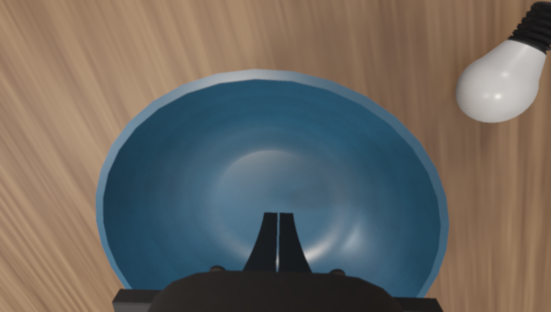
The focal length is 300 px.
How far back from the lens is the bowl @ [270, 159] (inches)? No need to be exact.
roughly 6in

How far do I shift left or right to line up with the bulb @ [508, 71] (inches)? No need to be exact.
3in right

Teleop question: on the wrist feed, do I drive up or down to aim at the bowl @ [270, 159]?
up

